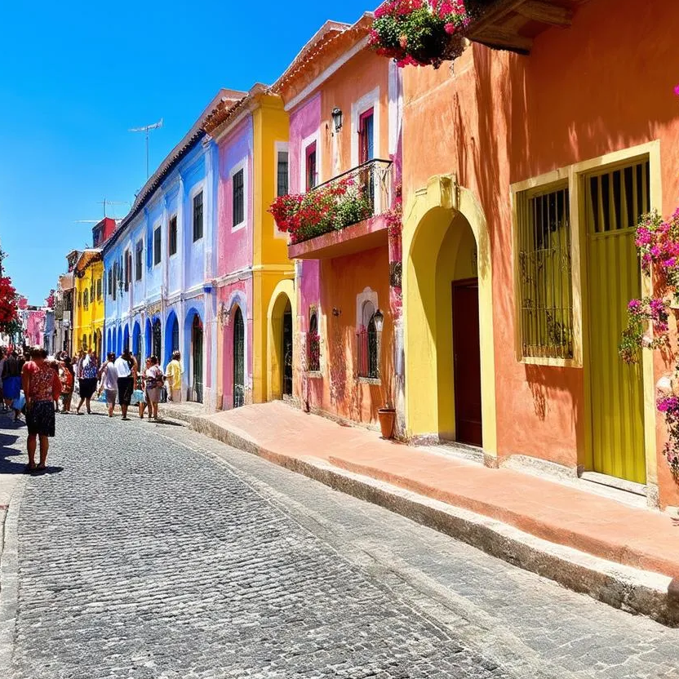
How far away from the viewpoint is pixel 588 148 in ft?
24.7

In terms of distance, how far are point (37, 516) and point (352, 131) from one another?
29.4 ft

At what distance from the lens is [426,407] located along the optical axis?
11.4 metres

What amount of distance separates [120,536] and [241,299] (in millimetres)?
13516

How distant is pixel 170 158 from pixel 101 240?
27.4m

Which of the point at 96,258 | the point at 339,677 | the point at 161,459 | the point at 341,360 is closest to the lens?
the point at 339,677

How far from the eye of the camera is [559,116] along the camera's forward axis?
313 inches

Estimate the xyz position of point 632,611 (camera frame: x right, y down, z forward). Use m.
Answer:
(1.76, 1.63, 5.03)

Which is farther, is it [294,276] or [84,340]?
[84,340]

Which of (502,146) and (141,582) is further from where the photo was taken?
(502,146)

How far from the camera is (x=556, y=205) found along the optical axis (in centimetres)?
824

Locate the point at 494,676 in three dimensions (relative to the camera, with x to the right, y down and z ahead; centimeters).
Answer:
(75, 163, 405)

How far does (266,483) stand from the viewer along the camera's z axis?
32.8 ft

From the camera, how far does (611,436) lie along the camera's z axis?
298 inches

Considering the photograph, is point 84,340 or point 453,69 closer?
point 453,69

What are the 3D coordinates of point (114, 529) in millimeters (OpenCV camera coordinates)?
(-1995, 1681, 7324)

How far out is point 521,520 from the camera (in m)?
6.51

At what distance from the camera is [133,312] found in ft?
111

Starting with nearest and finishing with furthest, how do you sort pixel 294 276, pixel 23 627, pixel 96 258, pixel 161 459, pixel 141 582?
pixel 23 627
pixel 141 582
pixel 161 459
pixel 294 276
pixel 96 258

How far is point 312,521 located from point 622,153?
167 inches

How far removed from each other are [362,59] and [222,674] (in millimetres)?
11685

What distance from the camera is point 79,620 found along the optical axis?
192 inches

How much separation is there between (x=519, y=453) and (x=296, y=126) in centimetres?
1037
